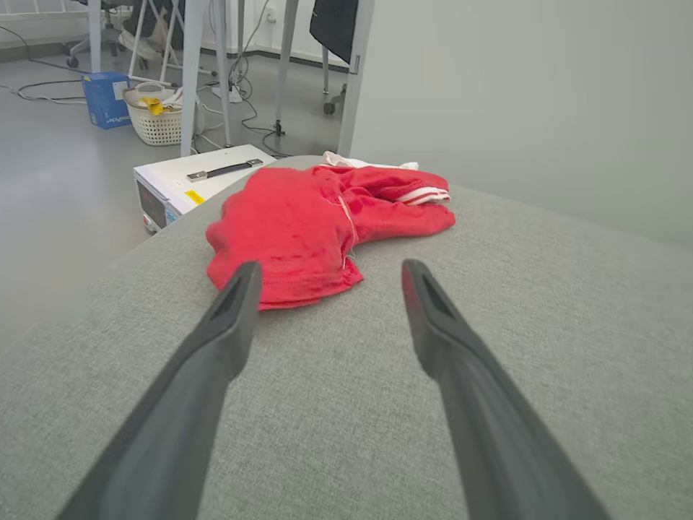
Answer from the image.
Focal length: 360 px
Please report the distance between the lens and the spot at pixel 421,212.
Around 13.4 in
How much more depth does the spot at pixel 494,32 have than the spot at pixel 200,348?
Around 18.2 in
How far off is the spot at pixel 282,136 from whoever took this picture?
Around 54.6 in
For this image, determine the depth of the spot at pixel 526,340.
Around 9.8 in
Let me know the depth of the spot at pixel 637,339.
Around 10.4 in
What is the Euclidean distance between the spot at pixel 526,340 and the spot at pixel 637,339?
Around 3.5 in
